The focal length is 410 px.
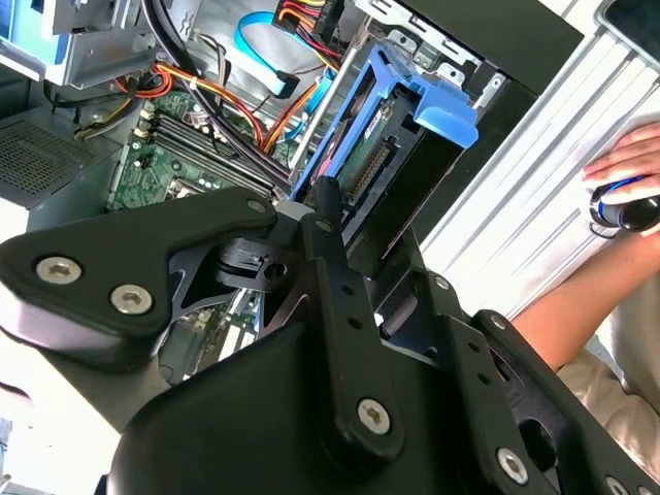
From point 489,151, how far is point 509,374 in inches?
6.90

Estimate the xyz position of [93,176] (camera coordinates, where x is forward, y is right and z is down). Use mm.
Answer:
(391, -228, -66)

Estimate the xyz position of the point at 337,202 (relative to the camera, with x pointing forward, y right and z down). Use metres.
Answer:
(0.135, 0.003, -0.014)

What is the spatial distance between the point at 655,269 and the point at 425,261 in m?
0.26

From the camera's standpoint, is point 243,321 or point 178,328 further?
point 243,321

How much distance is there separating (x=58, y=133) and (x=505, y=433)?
0.45 metres

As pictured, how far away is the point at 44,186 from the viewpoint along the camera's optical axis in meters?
0.33

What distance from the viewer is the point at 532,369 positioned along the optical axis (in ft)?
0.34

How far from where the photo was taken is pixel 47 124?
393 mm

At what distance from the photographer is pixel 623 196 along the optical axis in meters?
0.39

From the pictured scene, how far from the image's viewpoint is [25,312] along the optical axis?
0.06 meters

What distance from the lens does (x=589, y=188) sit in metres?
0.43

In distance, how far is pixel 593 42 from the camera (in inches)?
14.55

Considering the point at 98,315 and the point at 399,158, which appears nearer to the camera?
the point at 98,315

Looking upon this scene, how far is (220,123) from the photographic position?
1.115 feet

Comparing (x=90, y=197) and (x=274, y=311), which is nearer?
(x=274, y=311)

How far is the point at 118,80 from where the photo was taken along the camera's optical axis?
0.35 m

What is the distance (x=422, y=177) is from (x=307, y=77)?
302 mm

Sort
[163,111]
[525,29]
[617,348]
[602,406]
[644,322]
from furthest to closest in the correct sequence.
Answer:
1. [617,348]
2. [644,322]
3. [602,406]
4. [163,111]
5. [525,29]

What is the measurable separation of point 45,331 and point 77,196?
0.37m

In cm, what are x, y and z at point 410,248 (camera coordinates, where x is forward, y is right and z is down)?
(13.7, 2.7, 0.1)

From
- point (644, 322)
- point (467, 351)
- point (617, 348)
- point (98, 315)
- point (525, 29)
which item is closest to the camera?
point (98, 315)

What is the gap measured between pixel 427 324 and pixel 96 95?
416 mm
